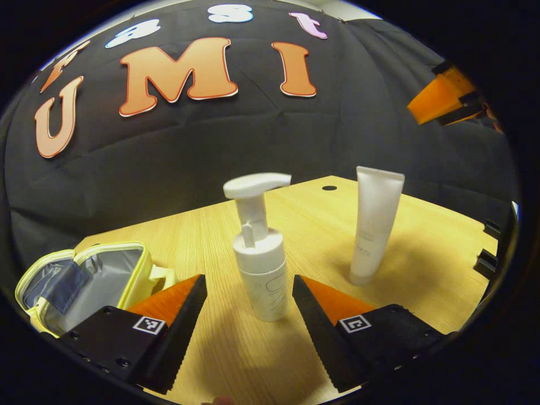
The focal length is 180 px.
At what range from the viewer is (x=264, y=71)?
0.478 meters

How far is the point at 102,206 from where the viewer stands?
1.434 feet

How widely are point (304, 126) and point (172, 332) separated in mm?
732

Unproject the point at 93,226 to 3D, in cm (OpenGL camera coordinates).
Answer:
(-67.9, -10.2, -43.8)

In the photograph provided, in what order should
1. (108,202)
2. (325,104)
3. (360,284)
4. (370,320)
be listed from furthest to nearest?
(325,104)
(108,202)
(360,284)
(370,320)

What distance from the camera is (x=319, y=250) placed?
1.105ft

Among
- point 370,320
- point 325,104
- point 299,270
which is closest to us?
point 370,320

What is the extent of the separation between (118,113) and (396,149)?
989 mm

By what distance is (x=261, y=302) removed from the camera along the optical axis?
0.156 metres

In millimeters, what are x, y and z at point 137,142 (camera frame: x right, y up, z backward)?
(-399, 217, -415)

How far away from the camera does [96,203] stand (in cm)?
41.9

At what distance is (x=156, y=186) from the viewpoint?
1.625 ft

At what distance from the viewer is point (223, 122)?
0.506 meters

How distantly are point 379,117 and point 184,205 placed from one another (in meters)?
0.808

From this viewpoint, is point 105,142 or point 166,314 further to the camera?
point 105,142

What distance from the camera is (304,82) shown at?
0.560 meters

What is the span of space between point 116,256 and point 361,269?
454 millimetres

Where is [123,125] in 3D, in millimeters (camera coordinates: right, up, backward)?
(-440, 280, -369)

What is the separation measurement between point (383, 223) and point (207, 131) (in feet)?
1.728

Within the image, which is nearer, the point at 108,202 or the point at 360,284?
the point at 360,284

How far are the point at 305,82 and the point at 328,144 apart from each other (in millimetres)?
317

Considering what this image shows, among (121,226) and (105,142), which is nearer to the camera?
(105,142)

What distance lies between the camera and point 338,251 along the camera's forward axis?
32.1cm
